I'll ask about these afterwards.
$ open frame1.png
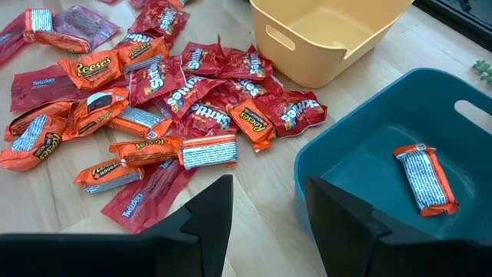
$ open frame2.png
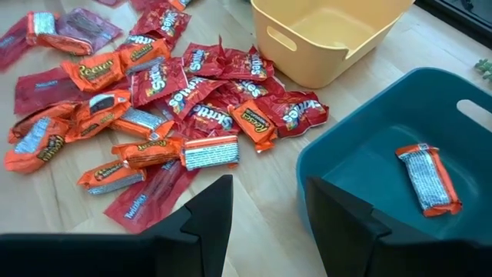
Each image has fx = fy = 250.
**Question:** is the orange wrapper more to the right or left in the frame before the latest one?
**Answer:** Left

